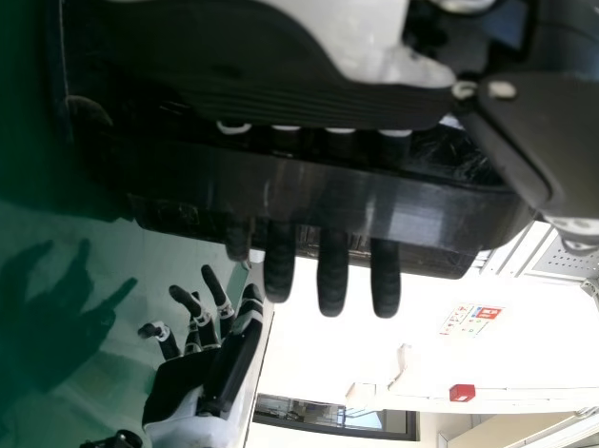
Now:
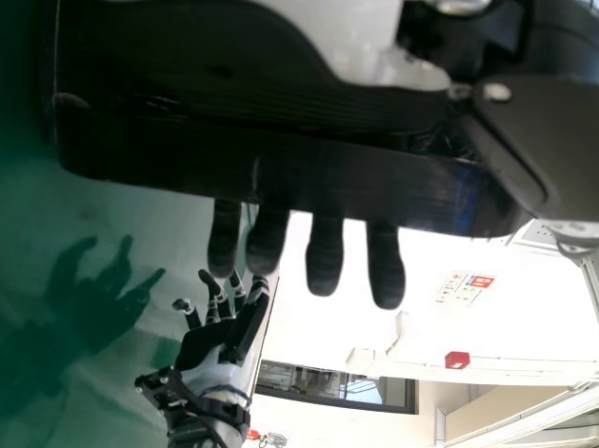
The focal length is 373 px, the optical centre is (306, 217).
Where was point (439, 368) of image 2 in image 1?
[443, 401]
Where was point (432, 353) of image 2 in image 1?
[436, 386]
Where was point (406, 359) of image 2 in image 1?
[409, 392]
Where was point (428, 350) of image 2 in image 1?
[431, 383]
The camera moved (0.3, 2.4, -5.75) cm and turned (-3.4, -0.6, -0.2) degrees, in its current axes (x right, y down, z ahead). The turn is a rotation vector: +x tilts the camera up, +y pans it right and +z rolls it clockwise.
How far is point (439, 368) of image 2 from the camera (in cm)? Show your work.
Match in image 1: (443, 401)
Lens distortion: too large to triangulate
Estimated depth ≈ 125.4 cm
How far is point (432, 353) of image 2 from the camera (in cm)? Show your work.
Match in image 1: (436, 386)
Lens distortion: too large to triangulate
Estimated depth ≈ 124.7 cm
